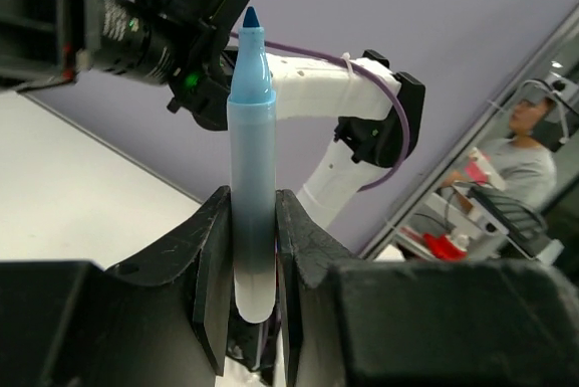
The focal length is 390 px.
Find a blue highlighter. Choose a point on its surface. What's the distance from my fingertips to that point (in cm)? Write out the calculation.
Where the fingertips would meet: at (255, 194), depth: about 14.9 cm
Blue highlighter: at (251, 126), depth: about 11.6 cm
Forward = object depth - fingertip depth = 11.6 - 14.9 = -3.3 cm
Right of the fingertips: about 0.0 cm
Down from the fingertips: about -2.4 cm
Distance = sqrt(forward^2 + right^2 + down^2) = sqrt((-3.3)^2 + 0.0^2 + (-2.4)^2) = 4.1 cm
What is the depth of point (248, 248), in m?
0.128
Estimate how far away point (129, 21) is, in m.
0.270
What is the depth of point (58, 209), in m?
0.602
